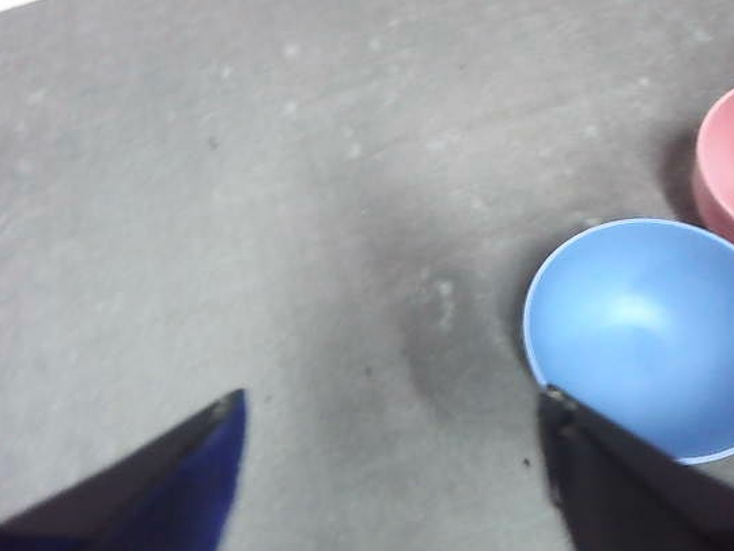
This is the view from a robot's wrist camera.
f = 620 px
What is the depth value of the blue bowl at (663, 336)?
Answer:
The depth is 408mm.
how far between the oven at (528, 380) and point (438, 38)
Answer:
There isn't an oven in this view.
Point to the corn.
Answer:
I'd need a view that shows the corn, and this one doesn't.
